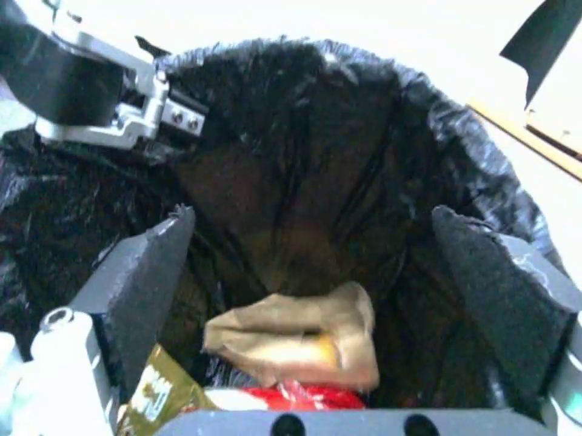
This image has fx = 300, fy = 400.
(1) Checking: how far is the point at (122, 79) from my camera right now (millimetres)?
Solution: 163
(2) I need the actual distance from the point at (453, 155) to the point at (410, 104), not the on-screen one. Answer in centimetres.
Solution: 3.5
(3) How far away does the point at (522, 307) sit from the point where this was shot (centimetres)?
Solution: 7.9
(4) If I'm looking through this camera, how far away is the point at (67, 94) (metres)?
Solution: 0.149
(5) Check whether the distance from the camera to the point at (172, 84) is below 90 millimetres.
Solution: no
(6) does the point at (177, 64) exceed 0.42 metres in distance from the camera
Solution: no
